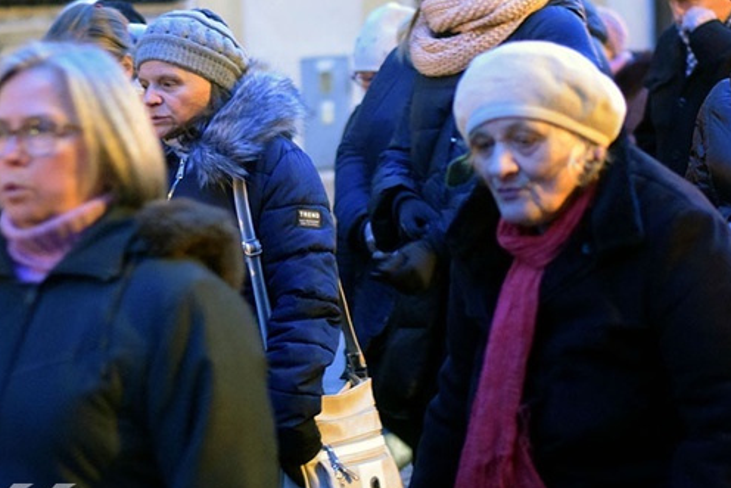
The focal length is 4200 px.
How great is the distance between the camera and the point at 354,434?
1048 cm

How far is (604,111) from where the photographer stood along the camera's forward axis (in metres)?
7.58

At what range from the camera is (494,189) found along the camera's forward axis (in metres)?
7.56

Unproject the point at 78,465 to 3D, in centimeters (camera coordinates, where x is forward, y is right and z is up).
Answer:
(614, -42, -32)

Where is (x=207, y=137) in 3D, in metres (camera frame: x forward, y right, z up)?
(10.19, -0.38, 0.26)

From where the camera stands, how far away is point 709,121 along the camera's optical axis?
36.8 feet

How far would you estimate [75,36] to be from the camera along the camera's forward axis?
1289 cm

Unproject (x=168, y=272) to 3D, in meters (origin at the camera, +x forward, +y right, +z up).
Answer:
(6.33, -0.30, -0.04)

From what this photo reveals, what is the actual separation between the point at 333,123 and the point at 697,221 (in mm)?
15296

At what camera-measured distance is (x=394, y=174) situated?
1126 centimetres

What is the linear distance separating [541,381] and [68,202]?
4.64ft

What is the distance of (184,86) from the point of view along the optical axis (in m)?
10.5

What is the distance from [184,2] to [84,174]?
14836 millimetres

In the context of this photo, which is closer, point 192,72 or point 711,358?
point 711,358

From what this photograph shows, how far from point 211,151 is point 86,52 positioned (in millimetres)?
3419

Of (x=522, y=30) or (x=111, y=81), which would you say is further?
(x=522, y=30)

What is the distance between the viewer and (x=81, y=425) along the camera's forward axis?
614 centimetres

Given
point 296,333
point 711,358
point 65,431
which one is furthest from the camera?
point 296,333

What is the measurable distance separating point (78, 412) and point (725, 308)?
5.25ft

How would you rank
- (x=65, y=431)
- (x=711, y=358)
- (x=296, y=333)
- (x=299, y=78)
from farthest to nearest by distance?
(x=299, y=78) > (x=296, y=333) > (x=711, y=358) > (x=65, y=431)

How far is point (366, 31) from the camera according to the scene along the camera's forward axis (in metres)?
16.3

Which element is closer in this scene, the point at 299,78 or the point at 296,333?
the point at 296,333

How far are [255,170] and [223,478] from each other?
4.08 meters
